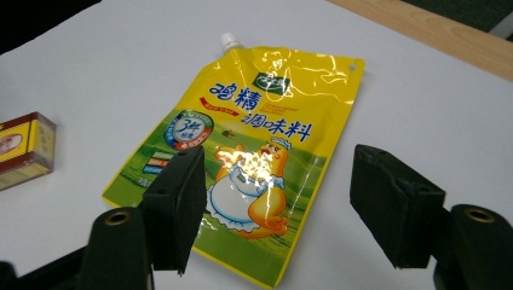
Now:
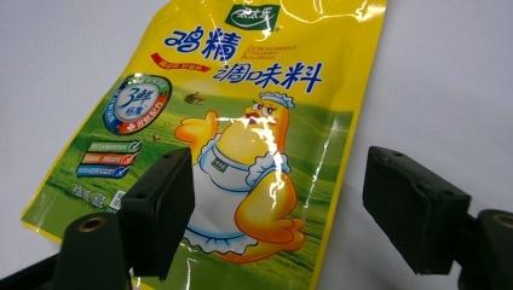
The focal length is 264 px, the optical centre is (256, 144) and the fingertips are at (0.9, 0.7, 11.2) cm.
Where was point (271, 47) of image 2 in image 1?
[281, 107]
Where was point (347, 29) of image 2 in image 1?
[331, 104]
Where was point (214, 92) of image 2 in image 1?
[241, 131]
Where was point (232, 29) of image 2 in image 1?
[256, 89]
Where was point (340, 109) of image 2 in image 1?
[319, 154]
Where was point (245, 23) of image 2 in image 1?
[265, 86]
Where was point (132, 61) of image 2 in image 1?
[185, 99]
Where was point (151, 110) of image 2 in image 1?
[199, 137]
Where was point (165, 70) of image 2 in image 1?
[208, 110]
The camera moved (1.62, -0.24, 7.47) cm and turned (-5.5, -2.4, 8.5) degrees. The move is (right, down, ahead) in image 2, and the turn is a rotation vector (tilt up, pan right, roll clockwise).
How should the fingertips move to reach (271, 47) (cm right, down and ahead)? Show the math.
Same point in image 1: (281, 107)
Lens distortion: small
Corrected for the turn = (281, 107) rotated by (5.5, 2.4, -8.5) degrees = (285, 76)
Disparity in y = 76 − 47 = 29 px
Pixels from centre = 76 − 144 = -68 px
Depth = (focal length × move down − pixels from centre × move ahead) / disparity = (264 × (-0.24) − (-68) × 7.47) / 29 = (-63.36 − (-507.96)) / 29 = 444.6 / 29 = 15.3 cm
Right of the camera = (x − centre x) × depth / focal length = (271 − 256) × 15.3 / 264 = 0.9 cm
Down from the camera = (y − centre y) × depth / focal length = (47 − 144) × 15.3 / 264 = -5.6 cm
From the fingertips = (right, down, depth) − fingertips = (0.9, -5.6, 15.3) − (0.9, 0.7, 11.2) = (0.0, -6.3, 4.1) cm
Between the fingers? no
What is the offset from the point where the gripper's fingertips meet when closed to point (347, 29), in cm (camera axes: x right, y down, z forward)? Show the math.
Same point in image 1: (331, 104)
Lens distortion: small
Corrected for the turn = (331, 104) rotated by (5.5, 2.4, -8.5) degrees = (336, 65)
Disparity in y = 65 − 29 = 36 px
Pixels from centre = 65 − 144 = -79 px
Depth = (focal length × move down − pixels from centre × move ahead) / disparity = (264 × (-0.24) − (-79) × 7.47) / 36 = (-63.36 − (-590.13)) / 36 = 526.77 / 36 = 14.6 cm
Right of the camera = (x − centre x) × depth / focal length = (347 − 256) × 14.6 / 264 = 5.0 cm
Down from the camera = (y − centre y) × depth / focal length = (29 − 144) × 14.6 / 264 = -6.4 cm
From the fingertips = (right, down, depth) − fingertips = (5.0, -6.4, 14.6) − (0.9, 0.7, 11.2) = (4.1, -7.1, 3.4) cm
Between the fingers? no
